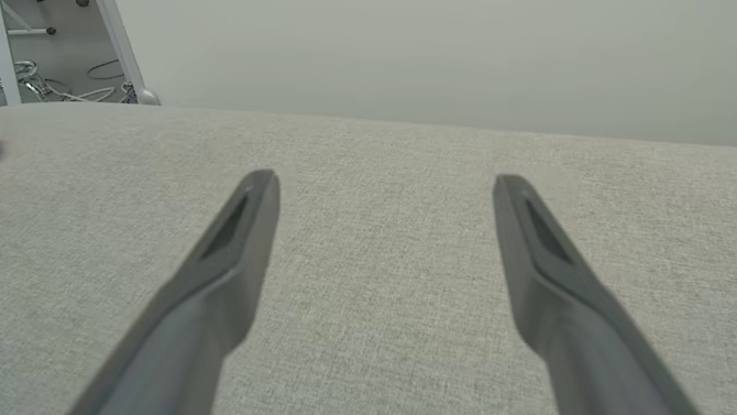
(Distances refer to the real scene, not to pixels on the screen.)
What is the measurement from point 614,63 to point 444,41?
187 mm

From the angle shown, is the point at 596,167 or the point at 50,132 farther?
the point at 50,132

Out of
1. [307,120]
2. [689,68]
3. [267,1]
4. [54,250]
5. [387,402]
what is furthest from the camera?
[267,1]

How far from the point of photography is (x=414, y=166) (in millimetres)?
388

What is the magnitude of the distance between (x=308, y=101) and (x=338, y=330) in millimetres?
538

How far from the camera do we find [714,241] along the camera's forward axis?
0.976ft

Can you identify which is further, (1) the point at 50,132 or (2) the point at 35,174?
(1) the point at 50,132

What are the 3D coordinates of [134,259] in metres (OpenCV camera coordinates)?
(-0.140, 0.031, 0.327)

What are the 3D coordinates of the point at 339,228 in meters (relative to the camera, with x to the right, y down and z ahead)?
(-0.017, 0.012, 0.332)

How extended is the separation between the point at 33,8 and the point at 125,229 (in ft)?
8.58

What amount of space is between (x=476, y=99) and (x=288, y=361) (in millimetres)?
472

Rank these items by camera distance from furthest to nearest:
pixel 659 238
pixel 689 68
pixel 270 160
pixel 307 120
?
pixel 689 68 → pixel 307 120 → pixel 270 160 → pixel 659 238

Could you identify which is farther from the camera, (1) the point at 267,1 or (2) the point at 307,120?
(1) the point at 267,1

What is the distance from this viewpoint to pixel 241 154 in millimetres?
423

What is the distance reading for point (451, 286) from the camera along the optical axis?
286 mm

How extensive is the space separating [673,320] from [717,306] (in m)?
0.03

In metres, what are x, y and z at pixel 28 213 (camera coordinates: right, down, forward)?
(-0.243, 0.004, 0.383)

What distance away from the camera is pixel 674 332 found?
0.25 meters

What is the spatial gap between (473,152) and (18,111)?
1.641ft

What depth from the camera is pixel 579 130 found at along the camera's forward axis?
61.8cm

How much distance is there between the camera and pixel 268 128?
0.47 meters

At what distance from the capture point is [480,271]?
292 mm

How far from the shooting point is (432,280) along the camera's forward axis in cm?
28.9
